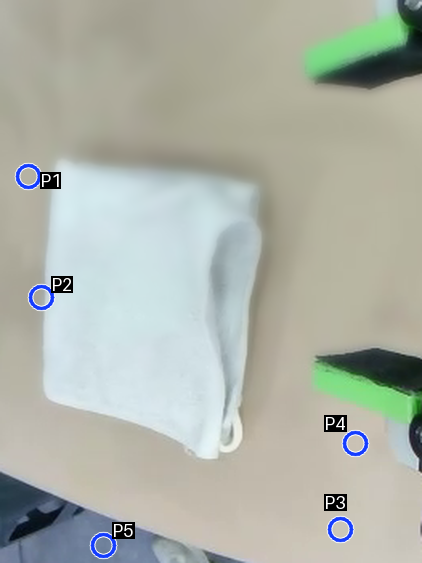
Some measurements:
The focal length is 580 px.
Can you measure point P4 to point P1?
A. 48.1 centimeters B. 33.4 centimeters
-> B
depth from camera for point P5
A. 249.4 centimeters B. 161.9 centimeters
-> B
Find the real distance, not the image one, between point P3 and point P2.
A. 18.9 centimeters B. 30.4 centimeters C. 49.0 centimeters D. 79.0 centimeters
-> B
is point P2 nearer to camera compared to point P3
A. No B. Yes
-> A
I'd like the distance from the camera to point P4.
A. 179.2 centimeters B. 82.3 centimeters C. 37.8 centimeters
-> C
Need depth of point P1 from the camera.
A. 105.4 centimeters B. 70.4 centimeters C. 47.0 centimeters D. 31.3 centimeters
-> C
